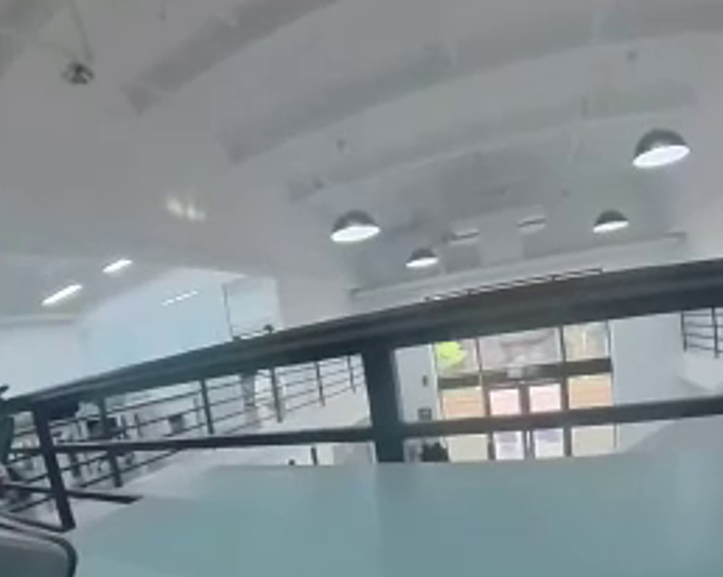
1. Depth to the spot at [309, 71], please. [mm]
Close to 4041 millimeters.
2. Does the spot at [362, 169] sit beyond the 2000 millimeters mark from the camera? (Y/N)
Y
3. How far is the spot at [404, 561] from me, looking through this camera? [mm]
The depth is 361 millimeters.
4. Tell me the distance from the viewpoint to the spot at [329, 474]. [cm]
69.6 centimeters or so.
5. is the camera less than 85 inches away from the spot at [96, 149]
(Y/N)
N
